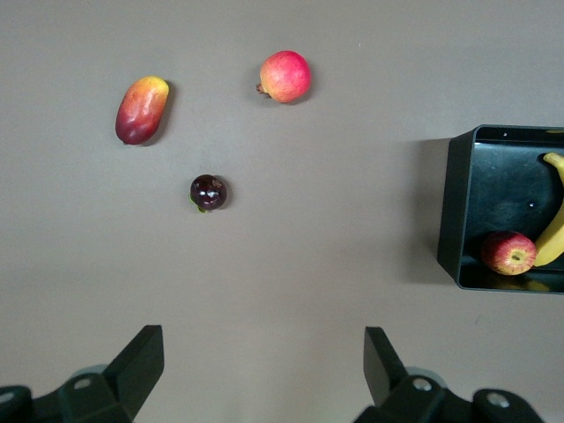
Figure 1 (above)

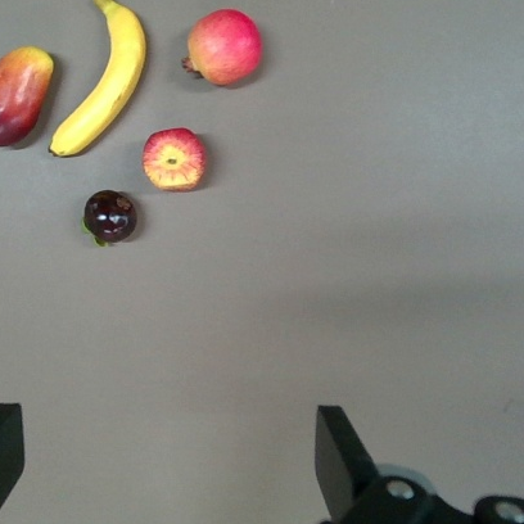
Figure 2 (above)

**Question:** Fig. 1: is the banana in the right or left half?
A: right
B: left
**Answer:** A

